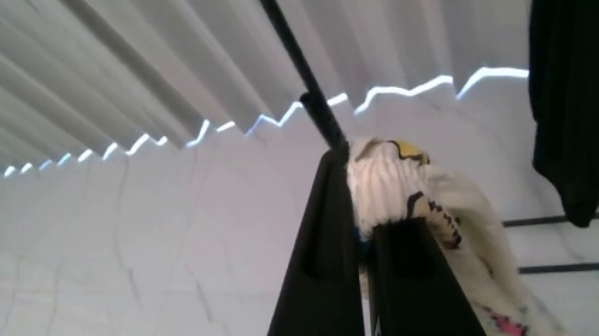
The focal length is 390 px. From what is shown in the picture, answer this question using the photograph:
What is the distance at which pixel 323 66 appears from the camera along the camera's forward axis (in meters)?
1.55

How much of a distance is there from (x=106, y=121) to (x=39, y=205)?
68.5cm

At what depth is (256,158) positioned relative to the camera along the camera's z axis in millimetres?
1721

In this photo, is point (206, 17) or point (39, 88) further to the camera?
point (39, 88)

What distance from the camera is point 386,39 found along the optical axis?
1.42 meters

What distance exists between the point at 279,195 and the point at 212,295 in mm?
445

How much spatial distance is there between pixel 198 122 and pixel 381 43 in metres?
0.97

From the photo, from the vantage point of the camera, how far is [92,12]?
144.4 centimetres

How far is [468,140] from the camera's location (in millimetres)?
1343

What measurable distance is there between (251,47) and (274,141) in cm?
41.4

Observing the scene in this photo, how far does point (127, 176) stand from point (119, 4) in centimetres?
92.5

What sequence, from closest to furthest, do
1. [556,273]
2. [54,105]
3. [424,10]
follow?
[556,273] → [424,10] → [54,105]

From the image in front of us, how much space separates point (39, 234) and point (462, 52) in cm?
220.3

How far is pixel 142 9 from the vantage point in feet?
4.51

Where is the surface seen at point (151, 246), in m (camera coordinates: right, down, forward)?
(-0.634, 0.338, 1.705)

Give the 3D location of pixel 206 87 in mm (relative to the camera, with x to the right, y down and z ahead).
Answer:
(-387, -340, 1662)

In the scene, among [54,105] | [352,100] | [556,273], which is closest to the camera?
[556,273]

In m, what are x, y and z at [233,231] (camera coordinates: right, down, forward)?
(-0.259, 0.255, 1.562)

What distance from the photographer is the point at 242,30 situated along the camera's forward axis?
1.47 m

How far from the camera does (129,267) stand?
5.545 ft

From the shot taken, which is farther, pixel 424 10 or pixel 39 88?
pixel 39 88

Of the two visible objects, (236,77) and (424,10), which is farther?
(236,77)

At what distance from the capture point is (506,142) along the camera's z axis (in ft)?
4.20
